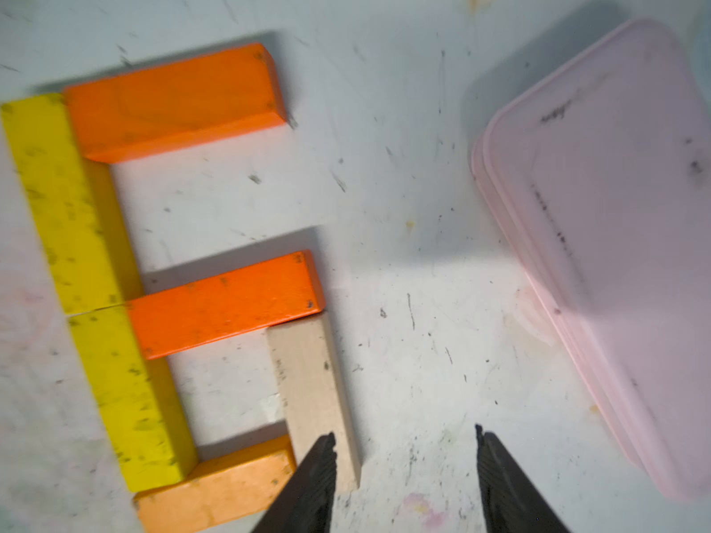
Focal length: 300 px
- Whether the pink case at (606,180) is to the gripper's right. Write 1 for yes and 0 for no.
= 1
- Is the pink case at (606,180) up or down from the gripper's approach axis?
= up
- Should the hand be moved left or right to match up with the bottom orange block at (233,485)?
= left
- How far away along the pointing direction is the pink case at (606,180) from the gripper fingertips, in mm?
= 67
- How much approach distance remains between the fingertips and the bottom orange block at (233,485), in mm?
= 32
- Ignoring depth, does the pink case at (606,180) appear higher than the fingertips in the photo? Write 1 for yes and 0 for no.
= 1
